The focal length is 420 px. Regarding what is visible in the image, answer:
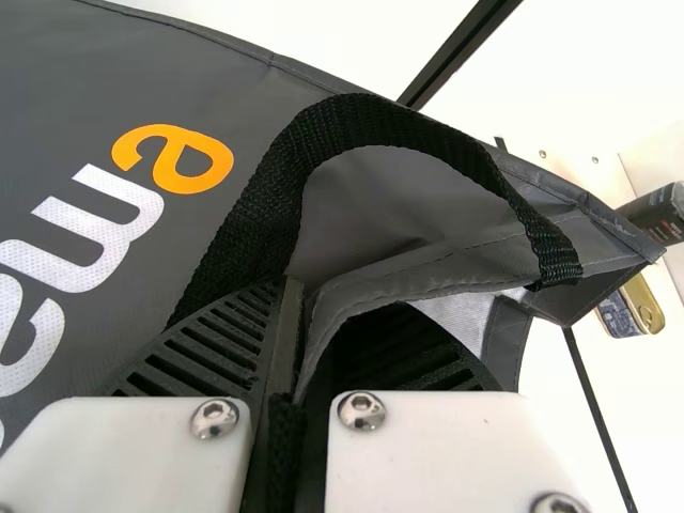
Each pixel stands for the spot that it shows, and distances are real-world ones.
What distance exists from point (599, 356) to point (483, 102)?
13.68 inches

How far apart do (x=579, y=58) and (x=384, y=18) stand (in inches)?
9.73

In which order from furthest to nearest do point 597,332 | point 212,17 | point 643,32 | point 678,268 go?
1. point 678,268
2. point 597,332
3. point 643,32
4. point 212,17

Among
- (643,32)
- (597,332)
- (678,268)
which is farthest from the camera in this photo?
(678,268)

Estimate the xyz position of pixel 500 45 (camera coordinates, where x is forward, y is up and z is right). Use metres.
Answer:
(0.411, 0.203, 0.158)

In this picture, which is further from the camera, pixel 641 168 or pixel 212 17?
pixel 641 168

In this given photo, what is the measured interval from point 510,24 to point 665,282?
510 millimetres

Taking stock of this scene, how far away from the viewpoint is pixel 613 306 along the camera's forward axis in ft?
1.719

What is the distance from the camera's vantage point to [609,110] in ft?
1.898

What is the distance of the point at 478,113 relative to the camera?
52.3 cm

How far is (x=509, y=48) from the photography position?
0.419 m

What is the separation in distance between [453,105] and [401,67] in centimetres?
10.7

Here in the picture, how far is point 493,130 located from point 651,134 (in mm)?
325

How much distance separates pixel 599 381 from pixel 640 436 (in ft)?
0.275

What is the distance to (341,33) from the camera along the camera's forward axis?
1.189 ft

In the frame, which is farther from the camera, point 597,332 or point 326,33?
point 597,332

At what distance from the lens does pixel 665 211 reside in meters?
0.510

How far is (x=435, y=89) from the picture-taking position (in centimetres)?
45.6

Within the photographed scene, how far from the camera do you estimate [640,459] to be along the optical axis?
489mm

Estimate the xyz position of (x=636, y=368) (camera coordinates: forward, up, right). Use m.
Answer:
(0.544, -0.156, 0.388)

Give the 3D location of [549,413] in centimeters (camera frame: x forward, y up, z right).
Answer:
(45.2, -17.8, 22.7)

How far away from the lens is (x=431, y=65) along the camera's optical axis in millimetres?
420

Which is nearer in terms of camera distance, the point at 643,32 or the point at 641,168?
the point at 643,32
